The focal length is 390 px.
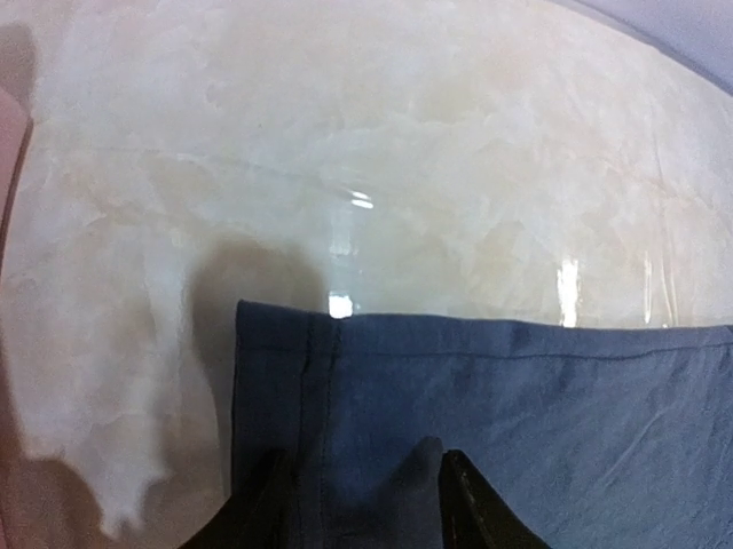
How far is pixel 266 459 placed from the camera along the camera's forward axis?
0.276ft

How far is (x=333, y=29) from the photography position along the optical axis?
0.12m

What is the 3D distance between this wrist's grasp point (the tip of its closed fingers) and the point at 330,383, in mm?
25

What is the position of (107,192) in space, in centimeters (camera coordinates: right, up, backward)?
(-7.7, 2.3, -9.9)

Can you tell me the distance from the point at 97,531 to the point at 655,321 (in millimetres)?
213

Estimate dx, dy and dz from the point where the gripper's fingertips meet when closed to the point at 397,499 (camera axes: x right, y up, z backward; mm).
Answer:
(10, -14, -6)

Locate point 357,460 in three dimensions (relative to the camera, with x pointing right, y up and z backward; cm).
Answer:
(-0.2, -5.3, -9.9)

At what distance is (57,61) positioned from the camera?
0.328ft

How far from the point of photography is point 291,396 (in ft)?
0.33

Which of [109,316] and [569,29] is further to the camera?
[569,29]

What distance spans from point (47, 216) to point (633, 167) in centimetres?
21.6

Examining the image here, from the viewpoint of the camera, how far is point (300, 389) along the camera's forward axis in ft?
0.33

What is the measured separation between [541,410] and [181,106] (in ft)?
0.49

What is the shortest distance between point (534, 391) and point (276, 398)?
0.254 ft

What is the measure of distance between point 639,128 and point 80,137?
0.22 metres

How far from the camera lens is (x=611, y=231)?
12.4cm

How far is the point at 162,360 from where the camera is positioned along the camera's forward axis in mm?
96

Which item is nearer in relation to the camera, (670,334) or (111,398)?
(111,398)

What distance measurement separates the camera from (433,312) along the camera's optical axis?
0.11 m

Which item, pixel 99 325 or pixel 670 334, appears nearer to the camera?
pixel 99 325

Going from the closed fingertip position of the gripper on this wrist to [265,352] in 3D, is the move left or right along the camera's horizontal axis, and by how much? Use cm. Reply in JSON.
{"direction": "left", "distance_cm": 2.7}

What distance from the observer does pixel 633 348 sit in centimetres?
11.9

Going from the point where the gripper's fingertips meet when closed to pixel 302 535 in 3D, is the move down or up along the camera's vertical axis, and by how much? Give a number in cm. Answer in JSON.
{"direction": "down", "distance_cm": 2.4}

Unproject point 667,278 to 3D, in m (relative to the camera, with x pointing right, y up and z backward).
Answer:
(0.125, -0.004, -0.127)

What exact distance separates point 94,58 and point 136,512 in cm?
15.2
